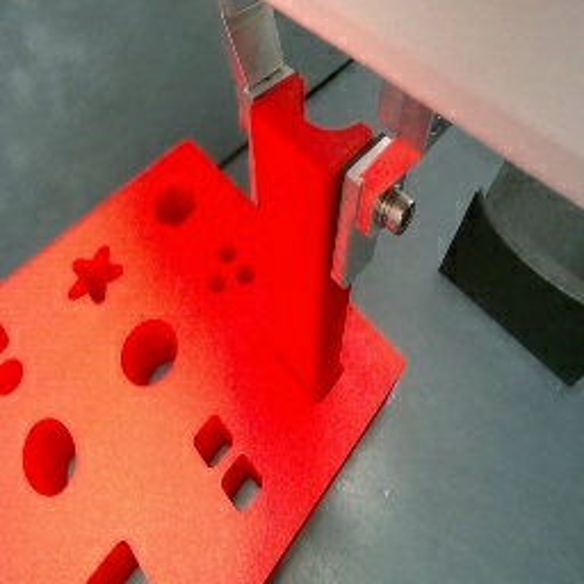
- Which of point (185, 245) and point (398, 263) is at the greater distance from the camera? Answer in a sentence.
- When point (185, 245) and point (398, 263) are compared by camera distance, the farther is point (398, 263).
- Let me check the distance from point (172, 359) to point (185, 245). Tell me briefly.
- Straight-line distance, point (172, 359) to point (185, 245): 6.5 centimeters.
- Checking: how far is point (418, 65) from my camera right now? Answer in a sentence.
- The range from the camera to point (418, 65) is 7.1 centimeters.
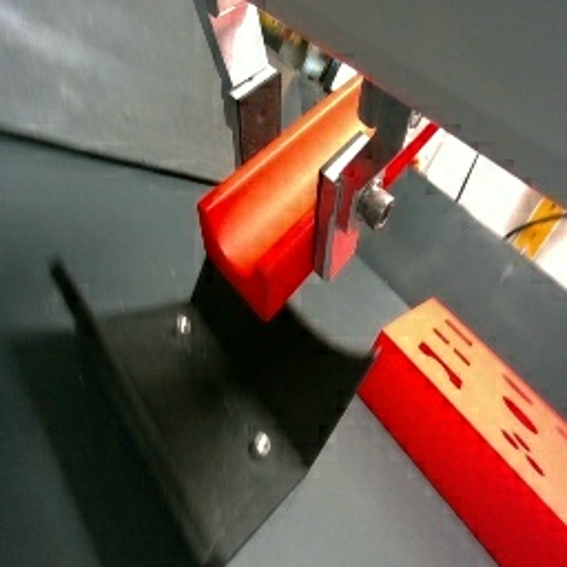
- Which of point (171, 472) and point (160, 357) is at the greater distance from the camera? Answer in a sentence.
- When point (171, 472) and point (160, 357) are compared by camera distance, the farther is point (160, 357).
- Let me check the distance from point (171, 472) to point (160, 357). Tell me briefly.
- Straight-line distance, point (171, 472) to point (160, 357): 8.3 centimeters.
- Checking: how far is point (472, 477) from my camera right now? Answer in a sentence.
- The range from the camera to point (472, 477) is 25.3 centimeters.
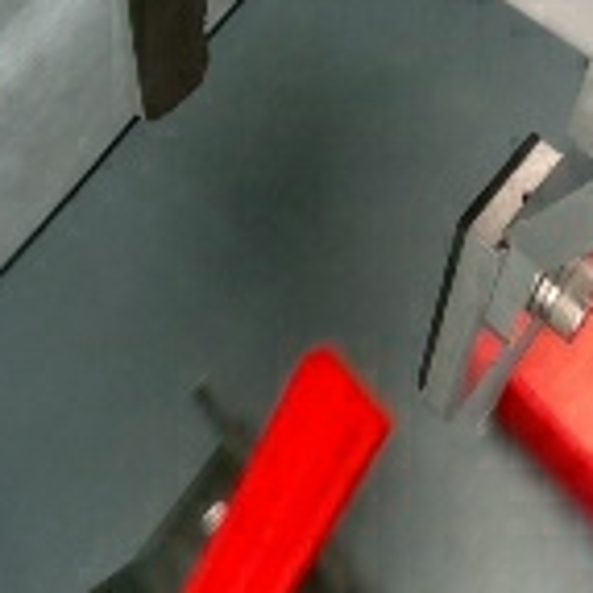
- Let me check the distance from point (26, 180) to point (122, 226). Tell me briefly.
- Straight-line distance, point (26, 180) to point (122, 226): 6.4 centimeters.
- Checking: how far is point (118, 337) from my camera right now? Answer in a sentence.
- The range from the camera to point (118, 337) is 39.4 centimeters.
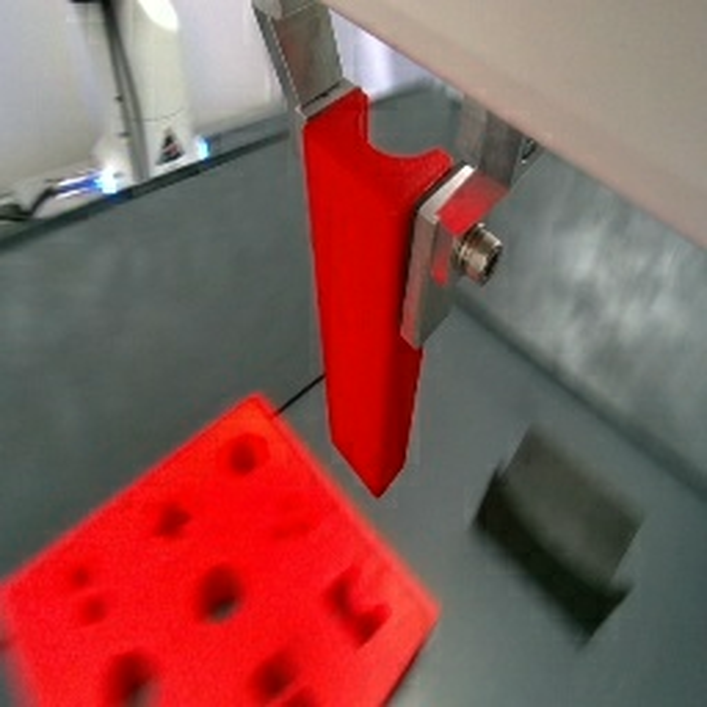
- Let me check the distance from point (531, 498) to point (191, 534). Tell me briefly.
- Straight-line distance, point (531, 498) to point (191, 534): 33.2 centimeters.
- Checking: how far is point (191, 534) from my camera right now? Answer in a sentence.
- The range from the camera to point (191, 534) is 34.5 centimeters.
